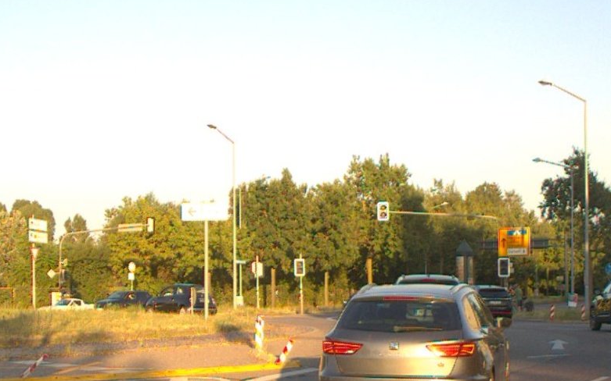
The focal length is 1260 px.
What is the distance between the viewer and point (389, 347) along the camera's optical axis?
11720 mm

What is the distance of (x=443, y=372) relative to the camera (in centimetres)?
1164

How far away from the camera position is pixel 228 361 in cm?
2116

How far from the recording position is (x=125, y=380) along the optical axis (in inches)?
681

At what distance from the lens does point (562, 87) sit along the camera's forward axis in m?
58.0

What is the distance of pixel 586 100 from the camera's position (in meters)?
58.8

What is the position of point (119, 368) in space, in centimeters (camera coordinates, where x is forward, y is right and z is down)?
(1943, -289, 264)

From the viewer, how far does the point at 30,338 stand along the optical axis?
78.3 ft

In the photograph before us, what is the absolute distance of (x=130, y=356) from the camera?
21886 mm

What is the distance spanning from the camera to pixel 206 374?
60.2 ft
